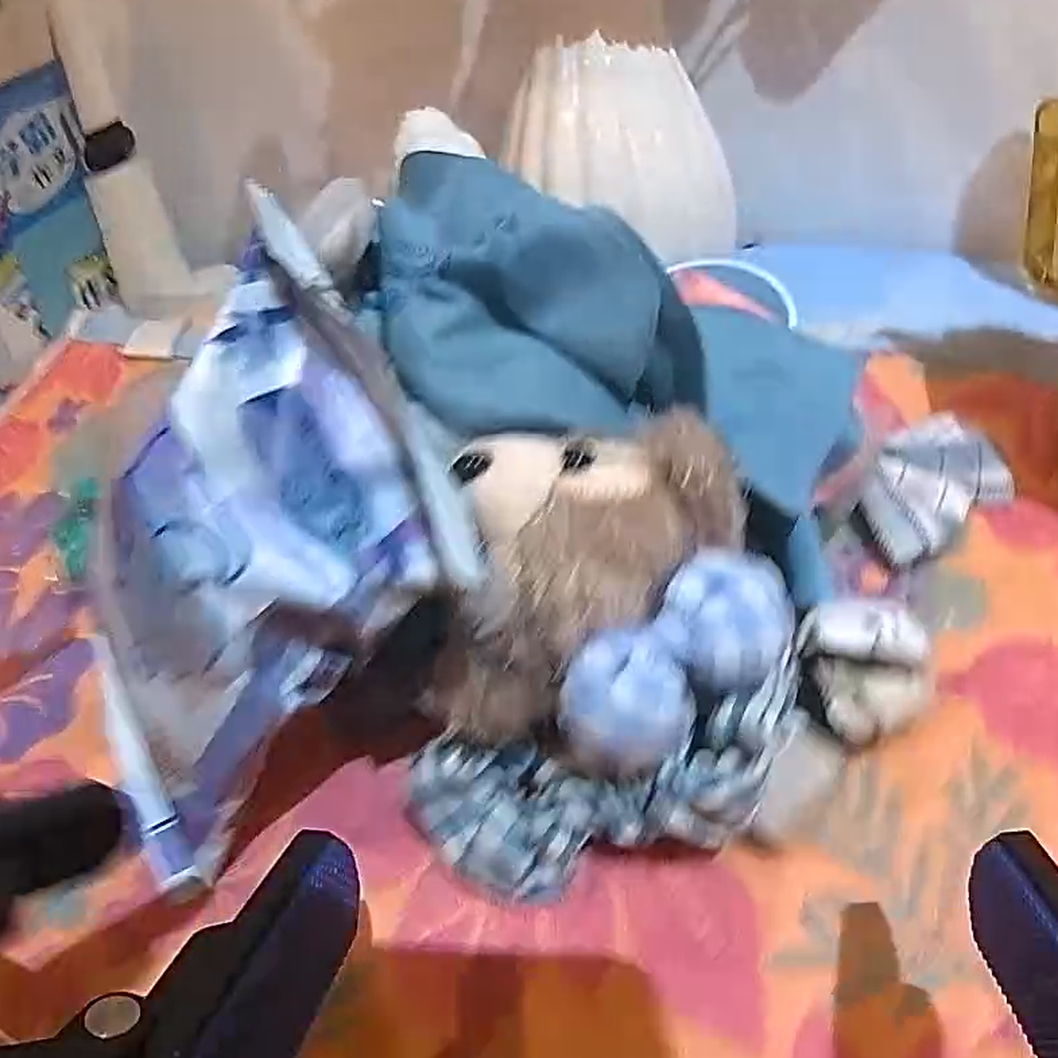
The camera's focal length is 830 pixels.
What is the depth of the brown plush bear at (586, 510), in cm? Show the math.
True size ≈ 6.0 cm
Endpoints: (450, 636), (693, 413)
Size in the image = √((693 - 450)² + (636 - 413)²) = 330 px
Depth = focal length · true size / size in the image = 830 · 6.0 / 330 = 15.1 cm
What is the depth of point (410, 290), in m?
0.180
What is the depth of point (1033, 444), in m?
0.245
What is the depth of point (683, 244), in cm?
28.0
